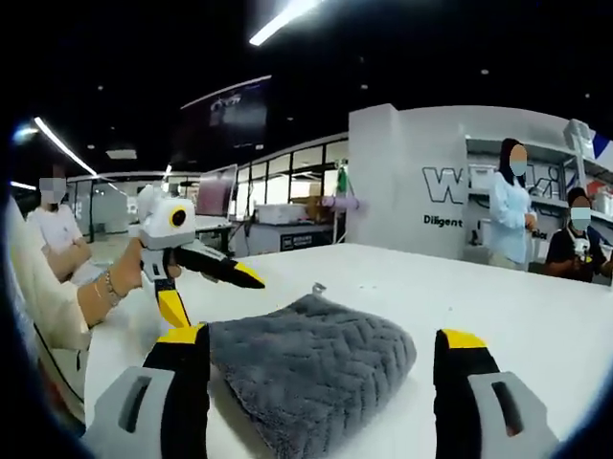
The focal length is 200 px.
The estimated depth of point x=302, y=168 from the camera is 177 in.
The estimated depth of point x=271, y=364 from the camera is 6 in.
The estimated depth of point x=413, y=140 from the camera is 91 in.
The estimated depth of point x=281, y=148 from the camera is 189 in.
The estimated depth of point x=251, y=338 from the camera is 7 in.
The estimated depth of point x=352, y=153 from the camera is 111 in.
